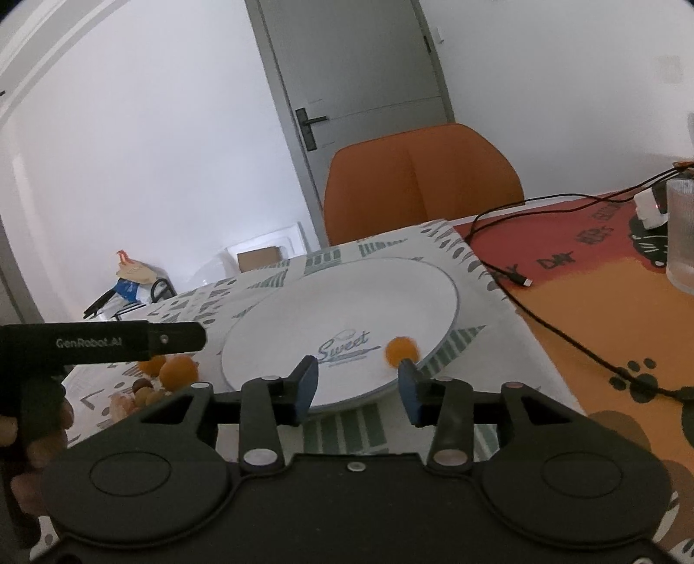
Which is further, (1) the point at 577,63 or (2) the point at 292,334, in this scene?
(1) the point at 577,63

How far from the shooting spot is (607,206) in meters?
0.399

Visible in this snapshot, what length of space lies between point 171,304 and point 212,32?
1.603m

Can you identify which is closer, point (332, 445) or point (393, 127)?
point (332, 445)

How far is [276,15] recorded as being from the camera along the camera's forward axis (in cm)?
119.2

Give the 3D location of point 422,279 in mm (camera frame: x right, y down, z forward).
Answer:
(59, -7, 288)

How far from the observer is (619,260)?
0.893ft

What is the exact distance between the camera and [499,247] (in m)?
0.383

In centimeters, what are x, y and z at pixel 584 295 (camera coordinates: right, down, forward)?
(21.3, 0.8, 24.8)

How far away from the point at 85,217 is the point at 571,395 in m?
2.437

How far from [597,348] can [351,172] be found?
63.1 cm

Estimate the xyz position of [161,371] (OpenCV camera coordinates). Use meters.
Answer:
(-0.192, 0.083, 0.269)

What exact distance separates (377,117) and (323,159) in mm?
349

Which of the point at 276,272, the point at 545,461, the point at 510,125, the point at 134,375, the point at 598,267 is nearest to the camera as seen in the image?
the point at 545,461

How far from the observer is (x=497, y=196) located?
67.1 centimetres

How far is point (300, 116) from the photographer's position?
1450 millimetres

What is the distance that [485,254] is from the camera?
38.0 centimetres

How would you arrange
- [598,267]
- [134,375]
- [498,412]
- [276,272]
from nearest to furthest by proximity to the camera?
[498,412] < [598,267] < [134,375] < [276,272]

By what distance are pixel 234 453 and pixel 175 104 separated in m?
1.842

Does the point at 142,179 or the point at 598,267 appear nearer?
the point at 598,267

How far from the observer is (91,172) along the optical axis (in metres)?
1.438

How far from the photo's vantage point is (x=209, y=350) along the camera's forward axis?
33.2 centimetres

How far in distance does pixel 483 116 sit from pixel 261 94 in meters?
1.077
